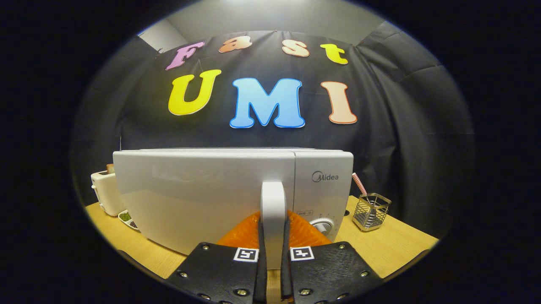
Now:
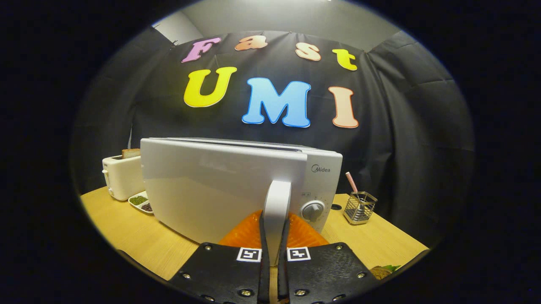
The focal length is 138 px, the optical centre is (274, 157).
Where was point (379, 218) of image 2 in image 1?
[393, 220]
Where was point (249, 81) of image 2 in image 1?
[235, 82]
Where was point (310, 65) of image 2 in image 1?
[298, 62]
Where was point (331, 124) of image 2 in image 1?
[328, 121]
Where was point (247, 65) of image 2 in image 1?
[232, 67]
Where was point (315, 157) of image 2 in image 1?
[319, 162]
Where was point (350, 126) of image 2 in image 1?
[348, 122]
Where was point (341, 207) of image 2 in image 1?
[349, 213]
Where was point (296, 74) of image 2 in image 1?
[285, 71]
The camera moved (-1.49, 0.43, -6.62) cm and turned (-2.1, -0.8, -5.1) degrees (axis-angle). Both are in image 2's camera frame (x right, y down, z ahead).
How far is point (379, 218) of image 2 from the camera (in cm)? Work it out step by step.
Same point in image 1: (393, 220)
Lens distortion: too large to triangulate
Depth: about 35.1 cm
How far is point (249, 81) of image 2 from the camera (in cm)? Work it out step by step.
Same point in image 1: (235, 82)
Lens distortion: too large to triangulate
Depth: about 64.7 cm
